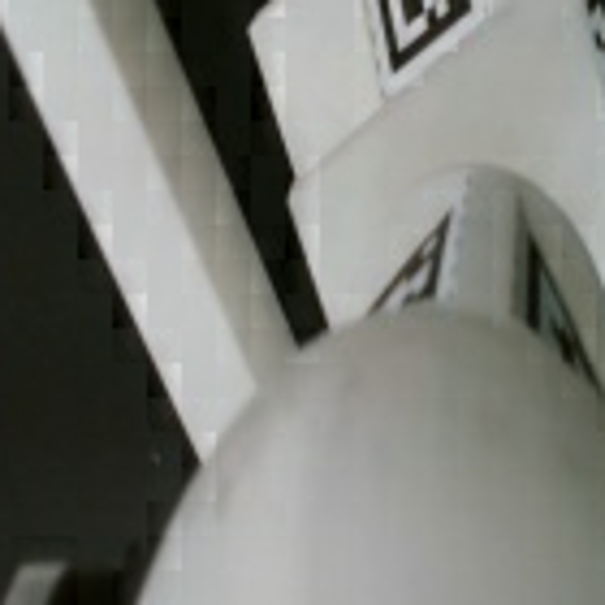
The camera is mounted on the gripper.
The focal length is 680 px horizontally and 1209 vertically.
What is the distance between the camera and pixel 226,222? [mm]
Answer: About 186 mm.
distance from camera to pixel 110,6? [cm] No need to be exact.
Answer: Close to 16 cm.
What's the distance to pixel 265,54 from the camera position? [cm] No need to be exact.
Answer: Its depth is about 17 cm.
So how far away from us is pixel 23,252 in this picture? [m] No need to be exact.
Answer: About 0.21 m from the camera.
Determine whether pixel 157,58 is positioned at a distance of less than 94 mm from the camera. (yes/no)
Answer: No
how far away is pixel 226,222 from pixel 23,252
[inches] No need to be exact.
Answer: 3 in
